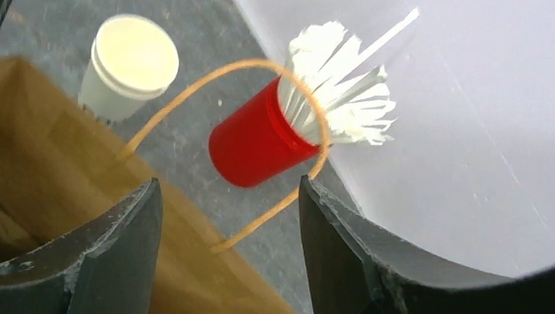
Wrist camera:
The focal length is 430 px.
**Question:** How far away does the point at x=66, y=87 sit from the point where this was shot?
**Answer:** 0.487 metres

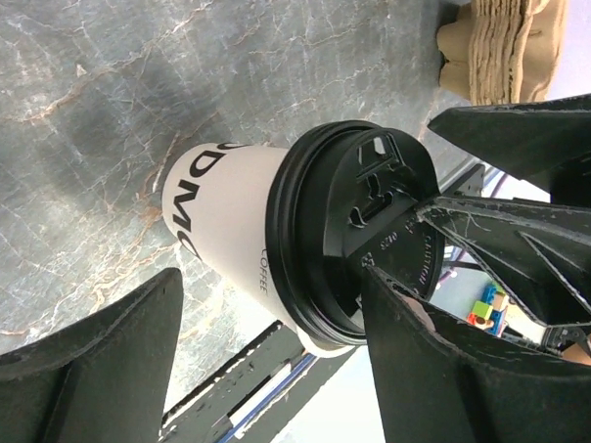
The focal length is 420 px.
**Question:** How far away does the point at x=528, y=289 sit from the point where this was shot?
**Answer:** 0.184 metres

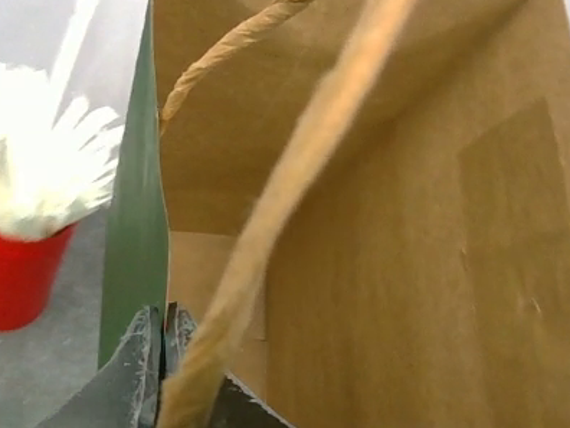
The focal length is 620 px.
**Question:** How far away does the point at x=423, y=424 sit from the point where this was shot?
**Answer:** 0.252 metres

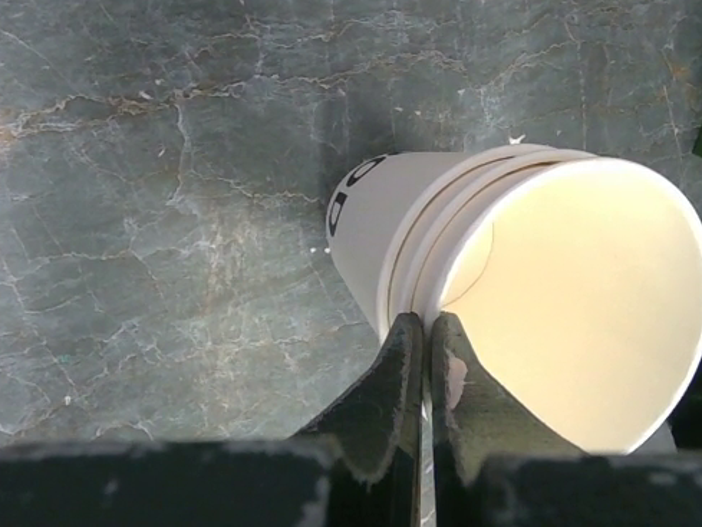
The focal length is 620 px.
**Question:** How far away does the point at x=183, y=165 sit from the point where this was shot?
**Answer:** 0.254 metres

